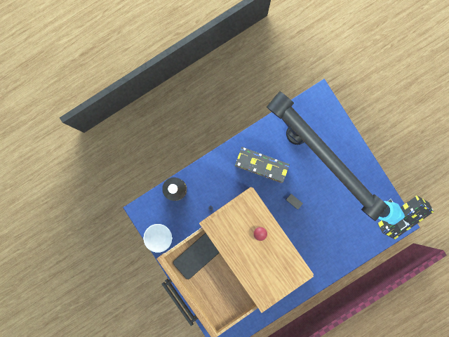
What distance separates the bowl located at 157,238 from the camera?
5.41 metres
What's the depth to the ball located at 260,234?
4.95 metres
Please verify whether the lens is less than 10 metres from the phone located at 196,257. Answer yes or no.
Yes
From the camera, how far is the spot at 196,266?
5.12 metres
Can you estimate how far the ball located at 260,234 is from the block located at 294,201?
0.46 metres
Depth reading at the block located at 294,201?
5.38 metres
